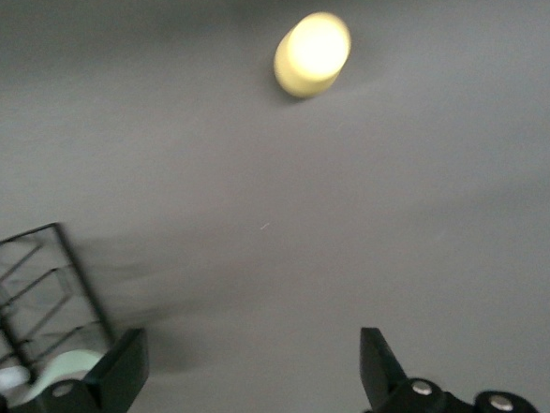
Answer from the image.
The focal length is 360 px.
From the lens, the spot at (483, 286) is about 0.506 m away.
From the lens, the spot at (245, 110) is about 0.434 m away.
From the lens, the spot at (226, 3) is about 0.406 m away.
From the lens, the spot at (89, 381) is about 0.114 m away.
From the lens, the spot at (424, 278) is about 0.498 m away.
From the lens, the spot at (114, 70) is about 0.416 m away.
